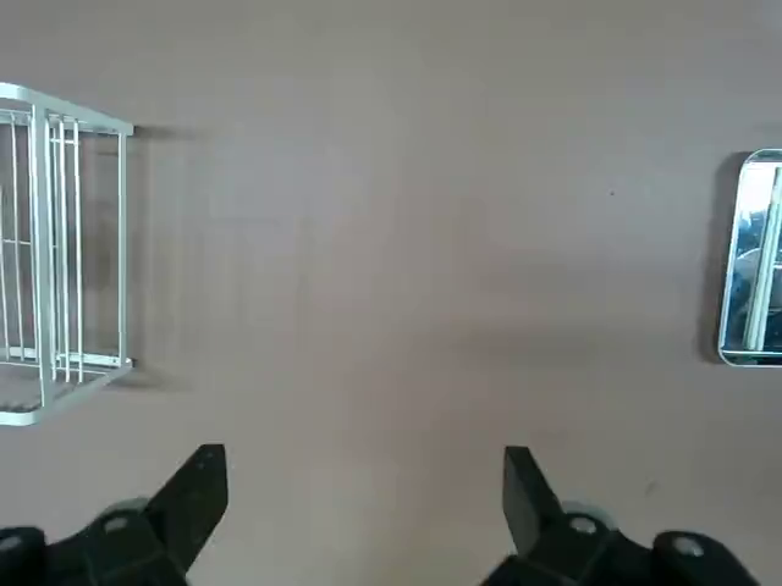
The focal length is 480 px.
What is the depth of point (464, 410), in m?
0.625
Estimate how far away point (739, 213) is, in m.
0.571
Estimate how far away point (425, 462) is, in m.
0.638
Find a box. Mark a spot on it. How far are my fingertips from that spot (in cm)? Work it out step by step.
Where the fingertips would meet: at (368, 453), depth ≈ 15.6 cm
Box: at (752, 256), depth ≈ 57.8 cm
Ahead = object depth - fingertip depth = 57.8 - 15.6 = 42.2 cm
Right of the fingertips ≈ 45.0 cm
Down from the fingertips ≈ -10.3 cm
Straight-line distance = sqrt(ahead^2 + right^2 + down^2) = sqrt(42.2^2 + 45.0^2 + (-10.3)^2) = 62.5 cm
